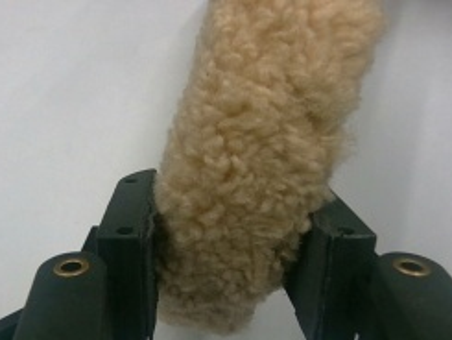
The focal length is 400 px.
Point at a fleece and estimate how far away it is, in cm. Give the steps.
Position in the image: (259, 137)
Opposite edges: (170, 129), (328, 178)
Span in pixels = sqrt((328 - 170)^2 + (178 - 129)^2) = 165 px
True span: about 3.8 cm
Distance = focal length * true span / span in pixels = 400 * 3.8 / 165 = 9.2 cm
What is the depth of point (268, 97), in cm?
8.3
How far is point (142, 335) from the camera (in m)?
0.087
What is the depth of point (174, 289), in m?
0.099
